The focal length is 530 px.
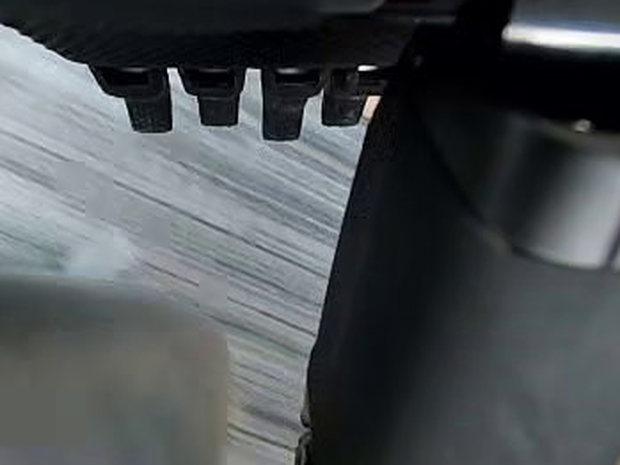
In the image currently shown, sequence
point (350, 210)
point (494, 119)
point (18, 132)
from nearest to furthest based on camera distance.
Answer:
point (494, 119) → point (350, 210) → point (18, 132)

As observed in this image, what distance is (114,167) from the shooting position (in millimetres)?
478

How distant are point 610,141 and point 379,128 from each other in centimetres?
2.6

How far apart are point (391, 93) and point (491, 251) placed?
0.021 m

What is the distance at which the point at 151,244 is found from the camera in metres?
0.492

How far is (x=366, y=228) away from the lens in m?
0.063

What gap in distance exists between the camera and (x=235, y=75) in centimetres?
11.4

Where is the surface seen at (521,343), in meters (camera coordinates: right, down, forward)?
(0.020, 0.010, 0.053)

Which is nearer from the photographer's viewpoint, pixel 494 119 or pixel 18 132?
pixel 494 119

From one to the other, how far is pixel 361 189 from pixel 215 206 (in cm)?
46.4

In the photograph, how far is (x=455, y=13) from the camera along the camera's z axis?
60 millimetres

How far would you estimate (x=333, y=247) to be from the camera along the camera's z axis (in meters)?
0.575

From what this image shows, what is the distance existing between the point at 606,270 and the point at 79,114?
19.37 inches

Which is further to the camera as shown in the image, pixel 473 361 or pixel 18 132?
pixel 18 132

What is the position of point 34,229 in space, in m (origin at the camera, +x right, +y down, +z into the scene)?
(-0.244, -0.003, 0.444)

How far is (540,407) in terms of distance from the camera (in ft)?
0.183

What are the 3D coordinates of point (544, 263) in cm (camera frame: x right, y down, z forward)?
(2.1, 0.3, 5.0)

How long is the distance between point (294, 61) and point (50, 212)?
434 mm

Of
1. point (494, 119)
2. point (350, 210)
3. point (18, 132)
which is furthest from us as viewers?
point (18, 132)

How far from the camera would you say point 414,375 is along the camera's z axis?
5.8cm

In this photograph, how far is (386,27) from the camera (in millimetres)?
67
